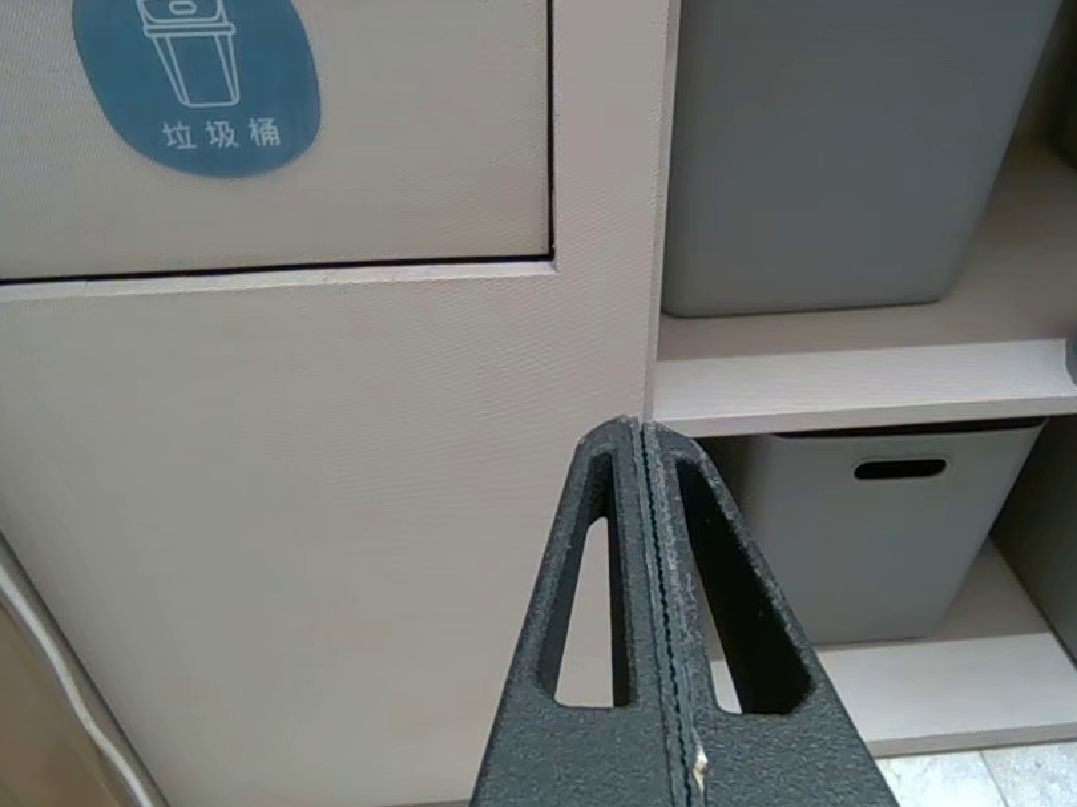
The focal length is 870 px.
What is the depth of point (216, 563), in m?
0.575
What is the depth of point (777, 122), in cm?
52.0
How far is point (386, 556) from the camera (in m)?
0.583
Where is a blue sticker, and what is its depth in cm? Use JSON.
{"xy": [198, 61], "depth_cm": 37.6}
